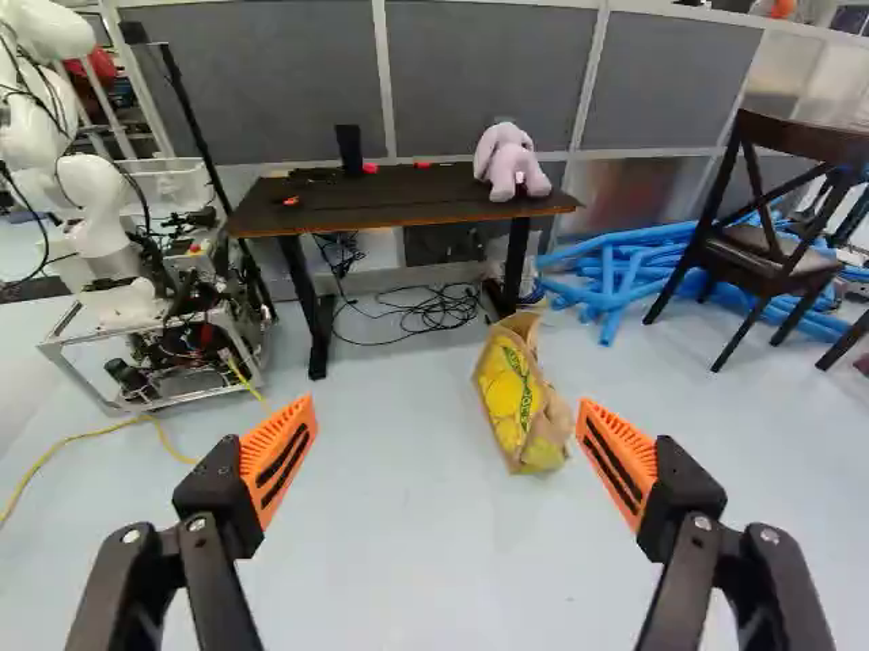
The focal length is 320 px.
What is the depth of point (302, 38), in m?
1.184
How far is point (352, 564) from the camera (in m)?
0.840
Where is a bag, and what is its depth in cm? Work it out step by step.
Pixel: (530, 419)
Edge pixels: (498, 323), (545, 470)
Apparent span = √((545 − 498)² + (470 − 323)²) = 154 px
True span ≈ 48.0 cm
Depth = focal length × true span ÷ apparent span = 320 × 48.0 ÷ 154 = 99.7 cm
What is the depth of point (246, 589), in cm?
79.6
